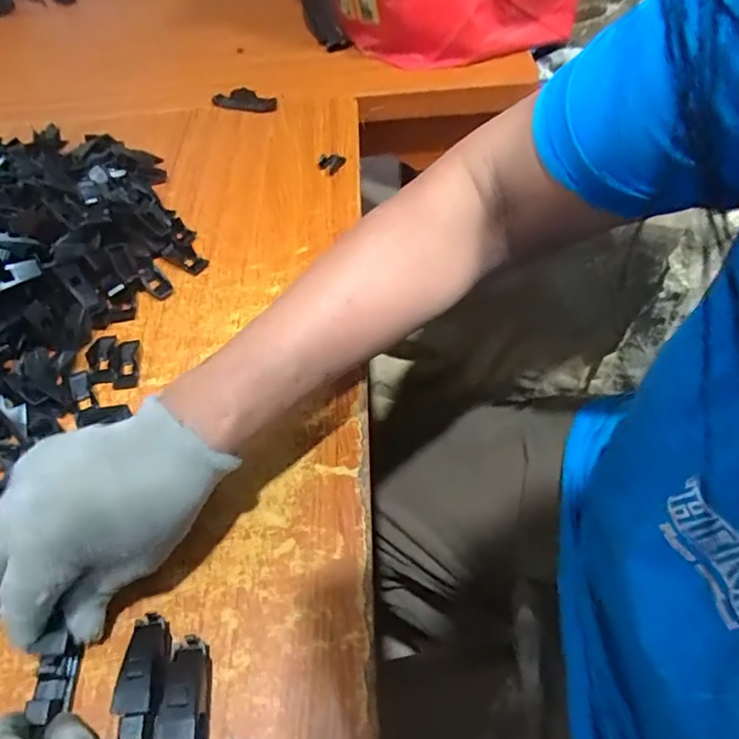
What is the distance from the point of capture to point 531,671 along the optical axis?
0.370 meters

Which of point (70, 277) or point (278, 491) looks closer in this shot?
point (278, 491)

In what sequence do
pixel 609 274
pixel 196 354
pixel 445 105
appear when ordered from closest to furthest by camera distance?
1. pixel 196 354
2. pixel 609 274
3. pixel 445 105

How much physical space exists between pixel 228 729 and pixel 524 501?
271 mm

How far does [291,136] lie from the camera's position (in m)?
0.583

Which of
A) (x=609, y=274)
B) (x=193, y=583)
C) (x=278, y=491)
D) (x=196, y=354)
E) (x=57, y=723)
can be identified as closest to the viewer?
(x=57, y=723)

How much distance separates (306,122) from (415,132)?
0.139m

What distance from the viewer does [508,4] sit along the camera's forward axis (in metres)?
0.627

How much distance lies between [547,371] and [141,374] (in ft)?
1.234

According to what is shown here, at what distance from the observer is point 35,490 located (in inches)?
9.08

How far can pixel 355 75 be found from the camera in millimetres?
656

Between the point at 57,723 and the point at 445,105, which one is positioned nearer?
the point at 57,723

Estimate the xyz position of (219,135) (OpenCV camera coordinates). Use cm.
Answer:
(-16.4, -25.1, 58.2)

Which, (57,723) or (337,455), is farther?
(337,455)

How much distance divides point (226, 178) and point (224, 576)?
0.380 meters

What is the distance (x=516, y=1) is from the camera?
629mm

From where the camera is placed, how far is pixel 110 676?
26.9 cm

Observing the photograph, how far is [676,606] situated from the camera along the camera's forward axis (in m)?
0.272

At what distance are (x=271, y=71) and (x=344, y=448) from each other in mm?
527

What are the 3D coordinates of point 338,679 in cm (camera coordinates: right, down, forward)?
(-1.7, 15.1, 27.4)

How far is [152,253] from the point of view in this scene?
1.476 feet

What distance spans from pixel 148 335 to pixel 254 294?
3.43 inches

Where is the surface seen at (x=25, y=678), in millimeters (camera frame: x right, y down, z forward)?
(-178, 159, 271)
